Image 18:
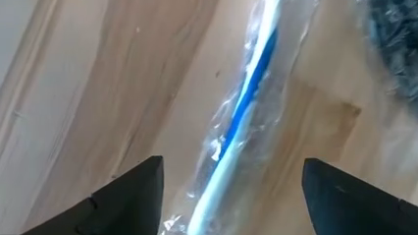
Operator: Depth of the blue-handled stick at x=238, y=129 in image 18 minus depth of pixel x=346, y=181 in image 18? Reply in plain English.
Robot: The blue-handled stick at x=238, y=129 in image 18 is farther from the camera than pixel x=346, y=181 in image 18 by 2.2 inches.
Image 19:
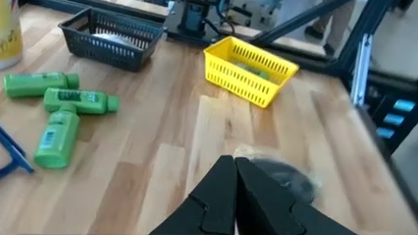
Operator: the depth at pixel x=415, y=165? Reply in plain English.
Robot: Seen from the camera, pixel x=415, y=165 lies at a depth of 83.5 inches.
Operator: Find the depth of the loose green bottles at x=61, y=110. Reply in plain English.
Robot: The estimated depth of the loose green bottles at x=61, y=110 from the camera is 16.3 inches.
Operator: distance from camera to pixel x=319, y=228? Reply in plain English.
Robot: The camera sees pixel x=319, y=228 at a depth of 2.4 inches.
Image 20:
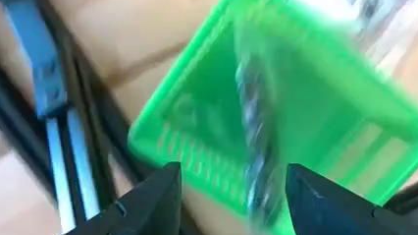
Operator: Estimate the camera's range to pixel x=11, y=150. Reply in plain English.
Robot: The image puts pixel x=11, y=150 at a depth of 9.2 inches.
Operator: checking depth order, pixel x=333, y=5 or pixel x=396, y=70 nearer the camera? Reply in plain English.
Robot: In the comparison between pixel x=333, y=5 and pixel x=396, y=70, the closer to the camera is pixel x=333, y=5.
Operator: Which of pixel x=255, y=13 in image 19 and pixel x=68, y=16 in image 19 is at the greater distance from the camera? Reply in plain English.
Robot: Of pixel x=255, y=13 in image 19 and pixel x=68, y=16 in image 19, the one with the larger depth is pixel x=255, y=13 in image 19.
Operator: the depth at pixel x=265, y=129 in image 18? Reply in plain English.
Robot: The distance from the camera to pixel x=265, y=129 in image 18 is 5.6 inches.
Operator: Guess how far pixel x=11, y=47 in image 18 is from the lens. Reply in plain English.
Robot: Pixel x=11, y=47 in image 18 has a depth from the camera of 5.2 inches.
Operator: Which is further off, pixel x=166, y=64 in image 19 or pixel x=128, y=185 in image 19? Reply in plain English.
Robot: Out of pixel x=166, y=64 in image 19 and pixel x=128, y=185 in image 19, the one further from the camera is pixel x=166, y=64 in image 19.
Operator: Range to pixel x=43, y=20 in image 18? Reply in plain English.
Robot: Measured from the camera, pixel x=43, y=20 in image 18 is 5.2 inches away.
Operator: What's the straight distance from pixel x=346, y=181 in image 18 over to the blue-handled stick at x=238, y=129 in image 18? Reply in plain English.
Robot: A straight line from pixel x=346, y=181 in image 18 to the blue-handled stick at x=238, y=129 in image 18 would be 2.4 inches long.
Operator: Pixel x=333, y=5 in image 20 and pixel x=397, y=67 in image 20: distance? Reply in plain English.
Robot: distance from pixel x=333, y=5 in image 20 to pixel x=397, y=67 in image 20 is roughly 3.2 inches
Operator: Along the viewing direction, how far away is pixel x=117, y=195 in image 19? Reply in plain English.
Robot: The image puts pixel x=117, y=195 in image 19 at a depth of 13.9 inches.
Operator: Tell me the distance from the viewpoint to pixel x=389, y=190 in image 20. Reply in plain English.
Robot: Looking through the camera, pixel x=389, y=190 in image 20 is about 7.5 inches away.
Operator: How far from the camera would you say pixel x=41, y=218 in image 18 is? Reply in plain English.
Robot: The distance from the camera to pixel x=41, y=218 in image 18 is 5.4 inches.
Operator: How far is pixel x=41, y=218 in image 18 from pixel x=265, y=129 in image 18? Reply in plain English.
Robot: The distance from pixel x=41, y=218 in image 18 to pixel x=265, y=129 in image 18 is 4.2 inches.
